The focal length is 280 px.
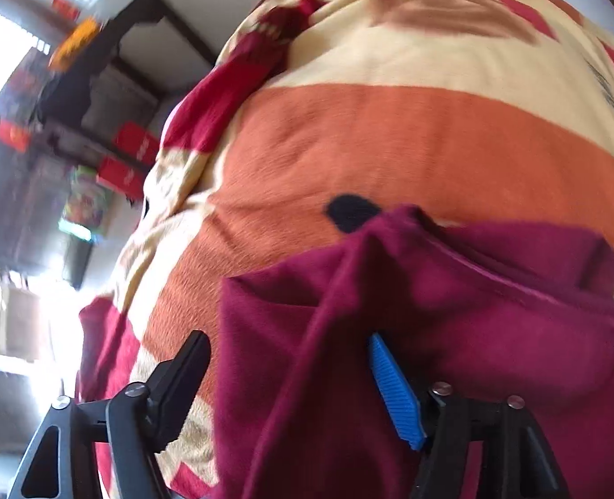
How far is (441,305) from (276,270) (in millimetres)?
83

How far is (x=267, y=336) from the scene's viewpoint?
4.81 inches

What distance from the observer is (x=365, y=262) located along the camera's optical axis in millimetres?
111

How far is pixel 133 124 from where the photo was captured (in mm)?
1104

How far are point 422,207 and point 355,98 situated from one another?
81 mm

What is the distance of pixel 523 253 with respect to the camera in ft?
0.29

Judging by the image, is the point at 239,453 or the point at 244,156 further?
the point at 244,156

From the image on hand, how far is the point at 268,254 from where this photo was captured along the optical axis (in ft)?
0.56

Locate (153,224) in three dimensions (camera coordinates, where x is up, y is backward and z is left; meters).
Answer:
(0.027, -0.246, 0.155)

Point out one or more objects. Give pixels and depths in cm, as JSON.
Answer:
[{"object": "maroon garment", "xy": [445, 319], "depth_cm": 10.1}]

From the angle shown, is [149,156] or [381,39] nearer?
[381,39]

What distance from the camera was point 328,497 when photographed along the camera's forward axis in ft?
0.26

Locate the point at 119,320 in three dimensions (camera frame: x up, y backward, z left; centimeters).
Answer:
(-7.1, -22.7, 19.2)

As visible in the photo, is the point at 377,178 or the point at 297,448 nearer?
the point at 297,448

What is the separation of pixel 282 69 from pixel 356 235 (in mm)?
179

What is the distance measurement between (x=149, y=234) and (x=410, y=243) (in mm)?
239

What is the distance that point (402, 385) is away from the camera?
0.245 ft

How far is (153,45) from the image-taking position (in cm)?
118.8
